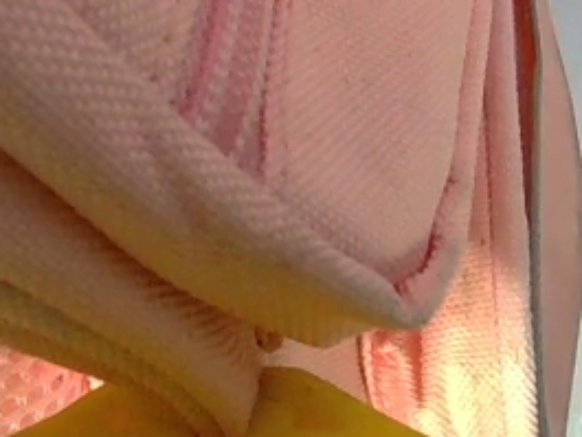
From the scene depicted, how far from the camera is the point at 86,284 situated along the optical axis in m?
0.067

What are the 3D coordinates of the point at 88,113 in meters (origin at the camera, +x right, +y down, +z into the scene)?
(-0.014, -0.007, 0.059)

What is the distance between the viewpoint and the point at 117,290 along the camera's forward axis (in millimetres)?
69

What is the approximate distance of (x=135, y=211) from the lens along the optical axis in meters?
0.064

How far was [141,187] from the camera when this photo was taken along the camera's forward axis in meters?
0.064

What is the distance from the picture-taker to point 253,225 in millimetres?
69

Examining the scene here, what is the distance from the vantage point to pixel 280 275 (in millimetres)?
73

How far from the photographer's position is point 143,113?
62 millimetres

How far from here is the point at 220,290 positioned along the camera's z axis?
0.241 feet

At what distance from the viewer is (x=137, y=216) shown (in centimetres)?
6.5
